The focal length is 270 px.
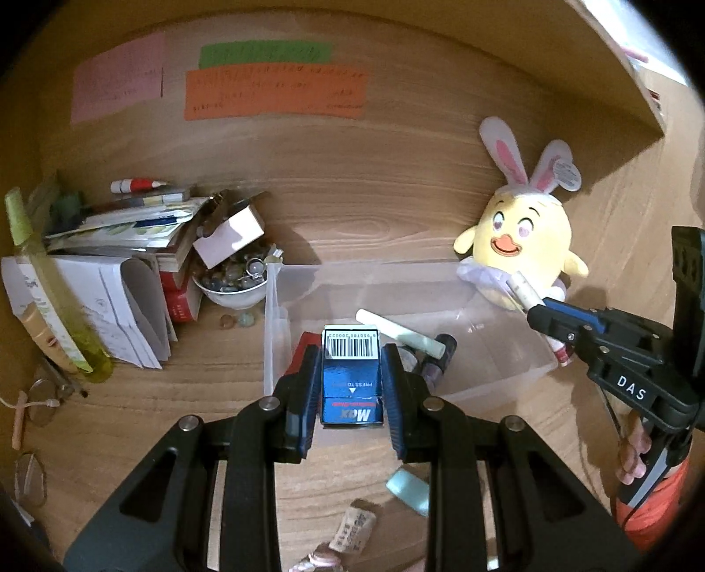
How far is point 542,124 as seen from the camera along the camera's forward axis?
1.003 feet

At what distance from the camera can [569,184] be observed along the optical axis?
27.8cm

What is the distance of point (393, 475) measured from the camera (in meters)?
0.17

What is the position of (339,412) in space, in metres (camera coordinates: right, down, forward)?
(-0.005, 0.054, 0.104)

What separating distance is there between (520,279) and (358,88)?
0.26 metres

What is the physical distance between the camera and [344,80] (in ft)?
0.79

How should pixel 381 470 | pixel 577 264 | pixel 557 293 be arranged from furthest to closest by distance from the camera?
pixel 557 293, pixel 577 264, pixel 381 470

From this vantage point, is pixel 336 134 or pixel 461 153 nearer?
pixel 336 134

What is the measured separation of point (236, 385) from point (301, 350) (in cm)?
8.0

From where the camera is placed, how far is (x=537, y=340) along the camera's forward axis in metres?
0.22

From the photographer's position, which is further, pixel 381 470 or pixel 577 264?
pixel 577 264

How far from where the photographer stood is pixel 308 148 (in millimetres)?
286

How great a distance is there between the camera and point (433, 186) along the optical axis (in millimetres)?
356

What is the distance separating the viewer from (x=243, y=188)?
0.29 meters

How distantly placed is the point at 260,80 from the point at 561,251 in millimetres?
420

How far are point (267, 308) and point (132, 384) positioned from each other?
0.595ft

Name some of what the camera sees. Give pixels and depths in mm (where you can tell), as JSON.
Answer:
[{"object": "tabletop", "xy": [132, 418]}, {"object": "clear bin", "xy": [506, 352]}, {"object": "pale stick", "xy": [396, 332], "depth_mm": 274}, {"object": "small blue box", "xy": [351, 383], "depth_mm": 111}, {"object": "yellow-green bottle", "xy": [53, 291]}]

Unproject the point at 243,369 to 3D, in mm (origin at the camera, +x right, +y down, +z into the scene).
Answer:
(-109, 86, 246)
